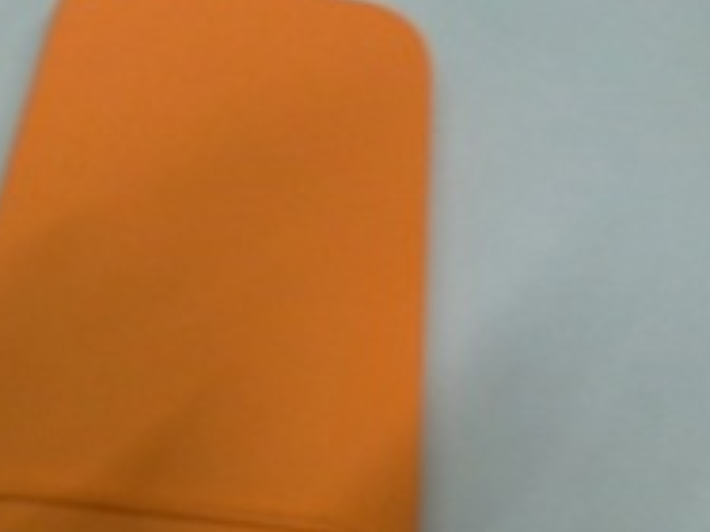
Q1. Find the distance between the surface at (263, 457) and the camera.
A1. 12.7 cm

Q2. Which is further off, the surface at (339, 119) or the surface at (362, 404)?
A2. the surface at (339, 119)

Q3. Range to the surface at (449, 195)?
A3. 16.8 cm

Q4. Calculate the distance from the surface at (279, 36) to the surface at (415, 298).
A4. 6.1 cm

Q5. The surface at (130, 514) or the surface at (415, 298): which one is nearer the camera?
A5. the surface at (130, 514)

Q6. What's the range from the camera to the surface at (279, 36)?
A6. 16.5 cm

